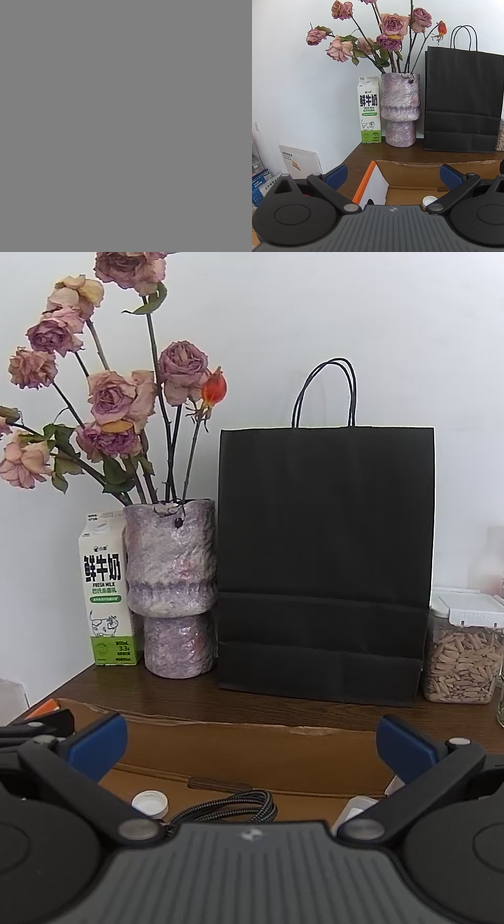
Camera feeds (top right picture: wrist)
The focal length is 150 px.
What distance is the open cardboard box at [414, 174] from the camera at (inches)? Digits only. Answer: 11.1
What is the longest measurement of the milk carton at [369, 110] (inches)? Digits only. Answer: 9.3
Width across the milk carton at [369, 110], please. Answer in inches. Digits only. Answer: 2.8
